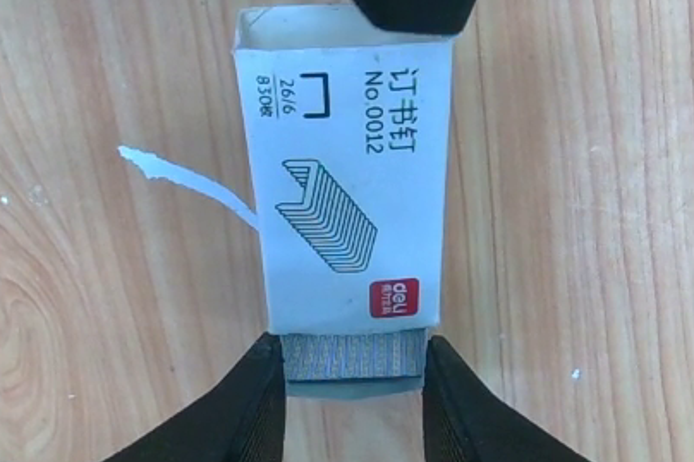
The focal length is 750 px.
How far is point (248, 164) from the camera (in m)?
0.146
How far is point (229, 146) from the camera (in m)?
0.146
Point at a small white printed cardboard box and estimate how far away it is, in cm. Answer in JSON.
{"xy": [342, 81], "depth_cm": 10.4}
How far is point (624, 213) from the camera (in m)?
0.137
